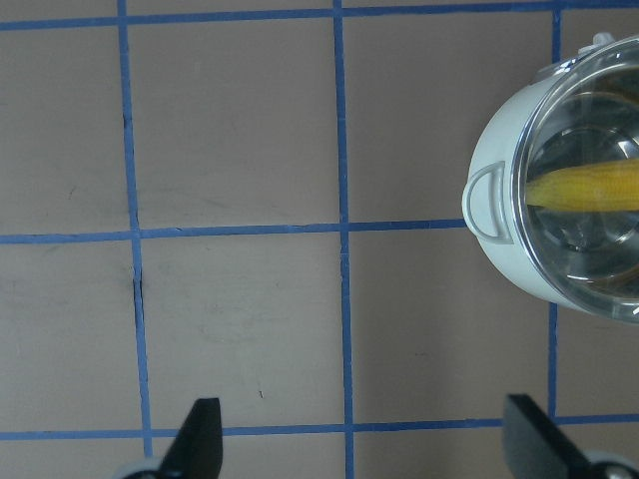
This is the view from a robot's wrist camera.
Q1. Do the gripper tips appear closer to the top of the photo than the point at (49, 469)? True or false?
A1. True.

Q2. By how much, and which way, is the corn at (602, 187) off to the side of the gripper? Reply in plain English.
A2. Lining my fingers up with the corn at (602, 187) takes a sideways move of 25.2 cm right.

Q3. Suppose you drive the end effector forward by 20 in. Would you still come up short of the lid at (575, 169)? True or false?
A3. false

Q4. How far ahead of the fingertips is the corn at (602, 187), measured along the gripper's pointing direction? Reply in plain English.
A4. The approach-axis offset between the TCP and the corn at (602, 187) is 28.4 cm.

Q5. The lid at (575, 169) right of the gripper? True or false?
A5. true

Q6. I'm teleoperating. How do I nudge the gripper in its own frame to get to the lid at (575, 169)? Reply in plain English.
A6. The fingertips will meet the lid at (575, 169) after a gripper-frame move of 23.2 cm right, 9.6 cm up and 29.6 cm forward.

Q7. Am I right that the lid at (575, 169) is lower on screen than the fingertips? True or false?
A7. False.

